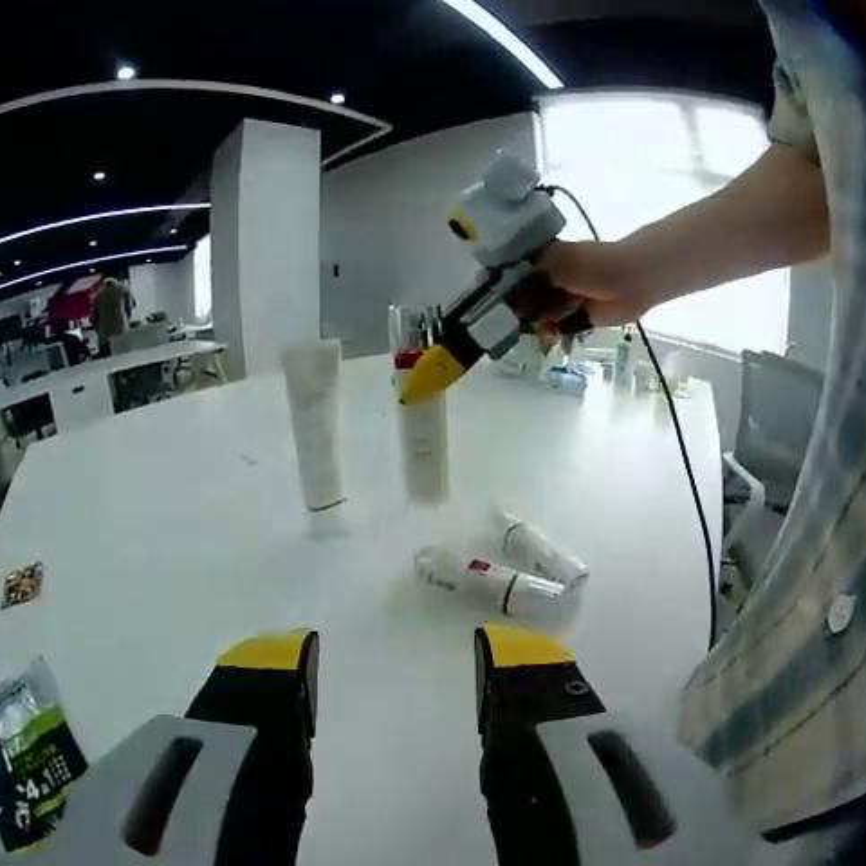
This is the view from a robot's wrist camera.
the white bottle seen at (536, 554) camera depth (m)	0.30
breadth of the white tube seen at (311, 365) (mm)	40
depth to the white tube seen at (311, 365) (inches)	12
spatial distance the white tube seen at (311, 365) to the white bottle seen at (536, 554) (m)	0.25
